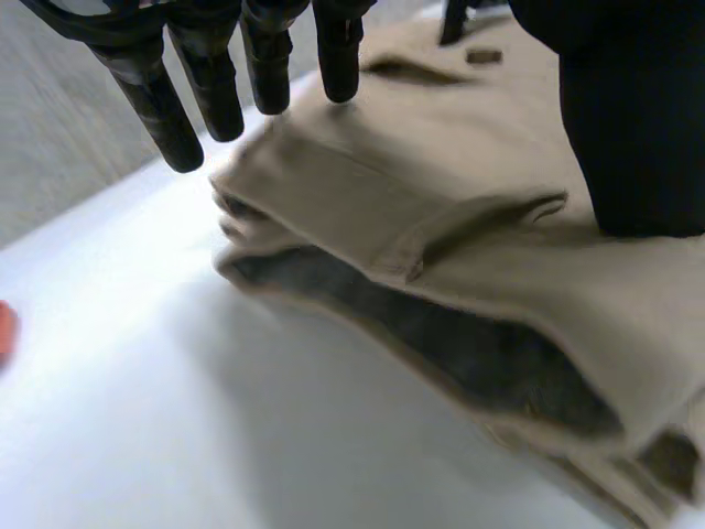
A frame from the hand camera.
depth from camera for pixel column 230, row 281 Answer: 21.8 centimetres
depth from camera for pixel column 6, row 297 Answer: 33.0 centimetres
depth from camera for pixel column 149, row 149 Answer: 55.0 centimetres
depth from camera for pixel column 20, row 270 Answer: 37.6 centimetres
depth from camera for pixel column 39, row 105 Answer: 46.9 centimetres
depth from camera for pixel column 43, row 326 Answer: 25.7 centimetres
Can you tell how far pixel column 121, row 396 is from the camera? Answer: 17.7 centimetres
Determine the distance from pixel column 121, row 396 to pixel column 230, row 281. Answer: 7.0 centimetres
